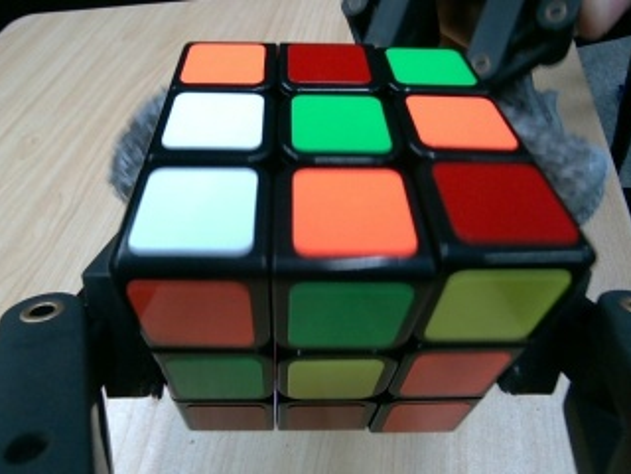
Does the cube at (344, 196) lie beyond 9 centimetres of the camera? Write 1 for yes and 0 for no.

0

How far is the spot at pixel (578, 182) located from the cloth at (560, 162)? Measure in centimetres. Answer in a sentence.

A straight line from the spot at pixel (578, 182) to the cloth at (560, 162) would be 0.6 centimetres long.

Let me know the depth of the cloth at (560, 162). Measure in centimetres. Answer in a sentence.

The distance between the lens and the cloth at (560, 162) is 10.9 centimetres.

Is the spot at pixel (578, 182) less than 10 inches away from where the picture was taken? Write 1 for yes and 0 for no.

1

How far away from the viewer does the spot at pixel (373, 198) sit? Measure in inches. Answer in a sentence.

The distance between the lens and the spot at pixel (373, 198) is 2.5 inches.

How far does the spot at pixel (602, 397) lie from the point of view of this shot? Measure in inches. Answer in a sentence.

The range from the camera to the spot at pixel (602, 397) is 2.9 inches.

